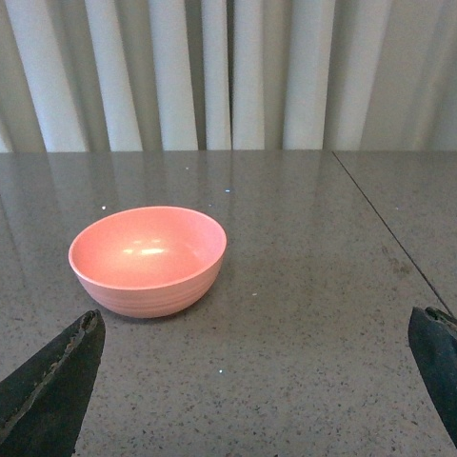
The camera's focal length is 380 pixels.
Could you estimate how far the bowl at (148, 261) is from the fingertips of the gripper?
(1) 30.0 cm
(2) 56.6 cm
(1) 30.0 cm

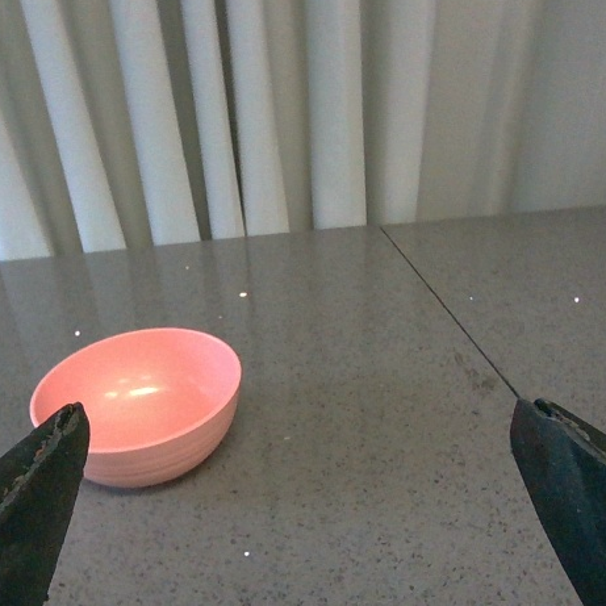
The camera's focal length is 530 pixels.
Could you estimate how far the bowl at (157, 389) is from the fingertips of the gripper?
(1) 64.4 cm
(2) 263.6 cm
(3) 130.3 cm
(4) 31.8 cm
(4) 31.8 cm

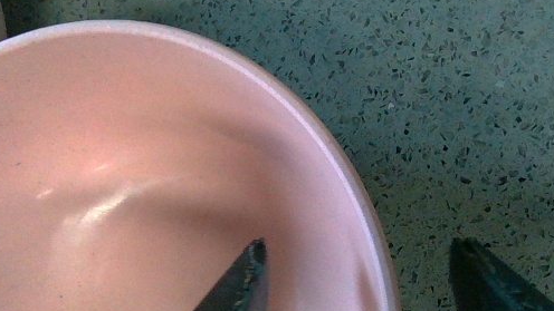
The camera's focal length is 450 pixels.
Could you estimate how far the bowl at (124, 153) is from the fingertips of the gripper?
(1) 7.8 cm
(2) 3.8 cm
(1) 7.8 cm

